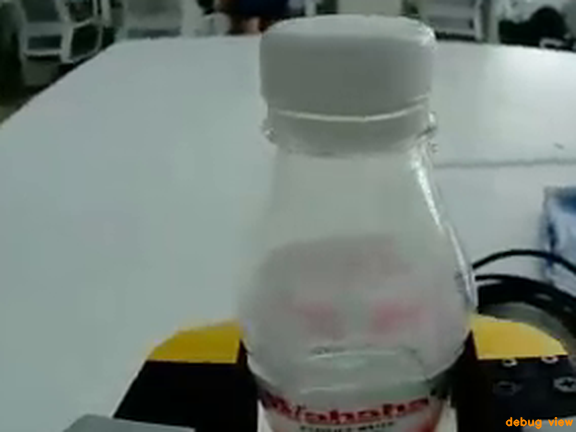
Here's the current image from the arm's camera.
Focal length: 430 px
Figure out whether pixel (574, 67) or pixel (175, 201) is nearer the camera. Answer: Pixel (175, 201)
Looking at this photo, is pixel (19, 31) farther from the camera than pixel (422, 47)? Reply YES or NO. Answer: YES
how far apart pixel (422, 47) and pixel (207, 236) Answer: 26.1 cm
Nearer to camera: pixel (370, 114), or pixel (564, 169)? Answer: Pixel (370, 114)
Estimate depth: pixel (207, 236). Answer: 30.9 cm
